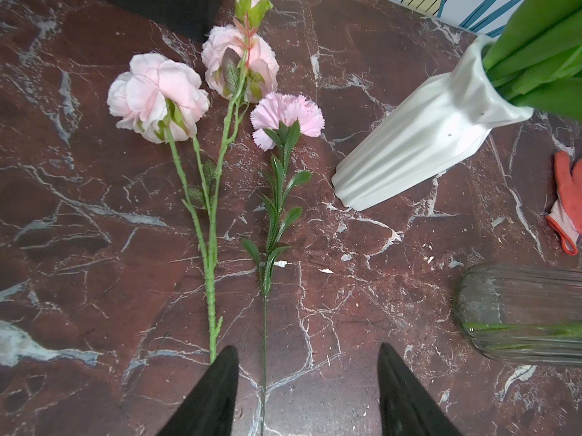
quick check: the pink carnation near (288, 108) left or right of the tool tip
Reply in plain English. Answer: For the pink carnation near (288, 108), it's left.
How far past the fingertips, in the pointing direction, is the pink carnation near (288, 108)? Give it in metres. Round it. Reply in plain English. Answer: About 0.19 m, forward only.
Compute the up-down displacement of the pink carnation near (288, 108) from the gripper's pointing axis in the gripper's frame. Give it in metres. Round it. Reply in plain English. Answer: Offset is 0.05 m up.
